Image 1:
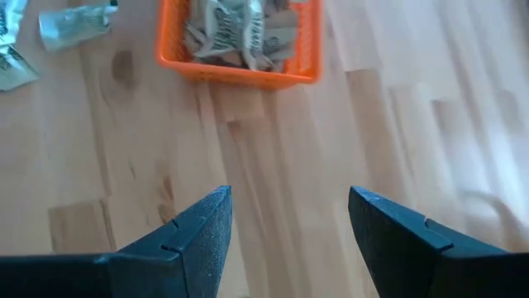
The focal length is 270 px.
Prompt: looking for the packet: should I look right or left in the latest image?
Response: left

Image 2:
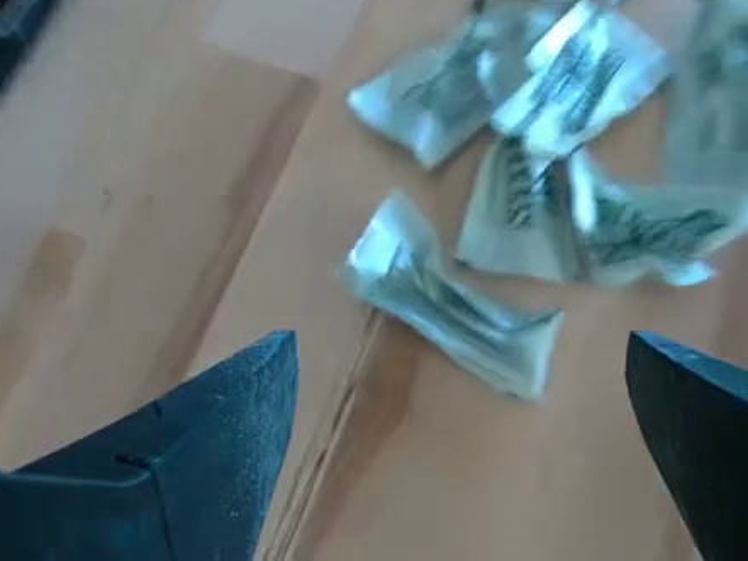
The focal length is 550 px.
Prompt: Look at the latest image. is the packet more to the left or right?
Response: right

